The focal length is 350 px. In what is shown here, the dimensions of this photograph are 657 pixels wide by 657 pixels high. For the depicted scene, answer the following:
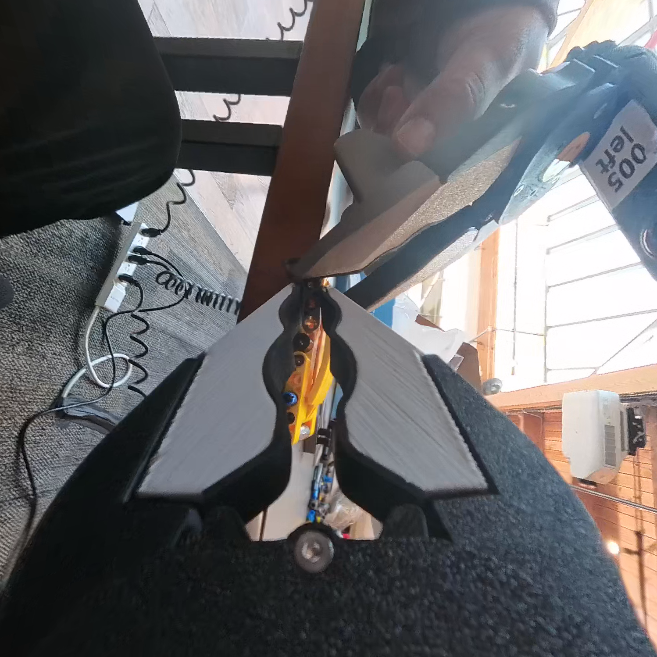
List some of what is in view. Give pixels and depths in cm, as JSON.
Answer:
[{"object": "yellow assembly", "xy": [305, 387], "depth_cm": 14.9}, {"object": "brown leg", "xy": [295, 132], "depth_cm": 18.9}]

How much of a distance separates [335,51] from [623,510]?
16.510 ft

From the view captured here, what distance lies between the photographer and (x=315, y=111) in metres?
0.19

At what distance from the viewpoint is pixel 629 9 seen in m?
4.05

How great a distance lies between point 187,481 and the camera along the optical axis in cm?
6.4

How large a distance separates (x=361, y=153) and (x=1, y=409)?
90.0 cm

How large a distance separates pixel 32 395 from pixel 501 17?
0.98 meters

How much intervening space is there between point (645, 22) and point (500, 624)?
6.73 metres

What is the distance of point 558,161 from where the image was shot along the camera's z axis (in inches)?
6.92

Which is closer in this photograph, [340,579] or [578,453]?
[340,579]

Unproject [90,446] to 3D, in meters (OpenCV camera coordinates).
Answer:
(-0.658, 0.322, 0.945)

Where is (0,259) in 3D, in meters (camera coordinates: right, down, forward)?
(-0.631, -0.133, 0.648)

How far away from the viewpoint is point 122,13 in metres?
0.19

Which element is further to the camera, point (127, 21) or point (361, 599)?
point (127, 21)

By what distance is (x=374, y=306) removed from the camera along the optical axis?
0.602 ft

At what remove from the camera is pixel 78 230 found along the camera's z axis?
2.664 feet

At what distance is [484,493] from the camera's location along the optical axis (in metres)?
0.07

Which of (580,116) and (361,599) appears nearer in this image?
(361,599)
